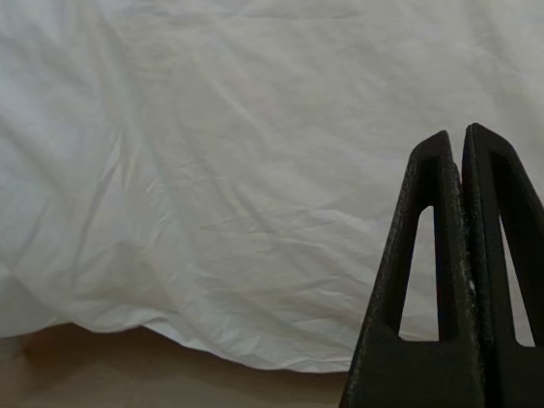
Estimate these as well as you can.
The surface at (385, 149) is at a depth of 502 mm.
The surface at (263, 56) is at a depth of 520 mm.
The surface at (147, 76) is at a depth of 558 mm.
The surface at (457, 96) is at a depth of 466 mm.
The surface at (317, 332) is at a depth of 629 mm.
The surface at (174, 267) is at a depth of 630 mm.
